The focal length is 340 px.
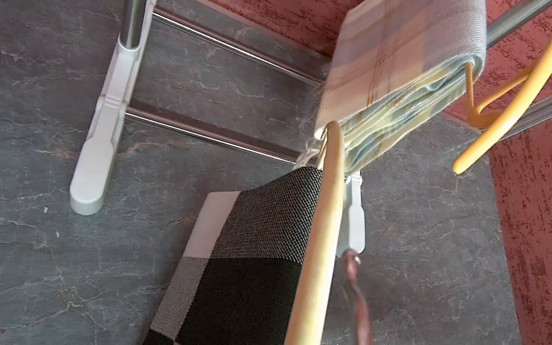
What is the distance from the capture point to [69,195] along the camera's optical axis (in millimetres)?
417

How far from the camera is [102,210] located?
428mm

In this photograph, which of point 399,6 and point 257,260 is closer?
point 257,260

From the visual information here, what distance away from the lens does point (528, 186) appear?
0.804 metres

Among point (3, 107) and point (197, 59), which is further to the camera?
point (197, 59)

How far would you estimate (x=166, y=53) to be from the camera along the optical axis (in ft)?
1.753

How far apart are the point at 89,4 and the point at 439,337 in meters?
0.747

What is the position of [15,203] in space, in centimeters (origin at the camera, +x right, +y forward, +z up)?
(-27.8, 39.3, -3.1)

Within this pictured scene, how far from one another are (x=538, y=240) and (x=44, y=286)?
929mm

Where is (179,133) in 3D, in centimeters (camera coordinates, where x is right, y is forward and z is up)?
(-13.4, 50.1, 5.2)

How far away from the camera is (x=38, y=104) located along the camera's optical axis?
0.435 metres

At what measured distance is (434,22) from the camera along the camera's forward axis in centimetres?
33.6

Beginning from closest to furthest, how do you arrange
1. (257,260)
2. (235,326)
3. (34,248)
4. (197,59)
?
(235,326)
(257,260)
(34,248)
(197,59)

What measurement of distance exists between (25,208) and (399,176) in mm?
594

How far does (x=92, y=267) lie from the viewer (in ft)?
1.324

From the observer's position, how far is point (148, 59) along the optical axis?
51.8 cm

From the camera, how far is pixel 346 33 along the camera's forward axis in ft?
1.495

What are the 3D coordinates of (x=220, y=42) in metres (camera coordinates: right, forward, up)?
(-0.086, 0.556, 0.193)

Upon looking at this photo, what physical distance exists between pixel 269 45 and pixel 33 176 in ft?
1.362

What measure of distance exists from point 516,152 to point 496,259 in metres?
0.286

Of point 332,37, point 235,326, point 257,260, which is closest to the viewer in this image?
point 235,326

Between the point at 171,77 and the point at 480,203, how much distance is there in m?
0.708

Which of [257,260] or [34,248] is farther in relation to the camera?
[34,248]
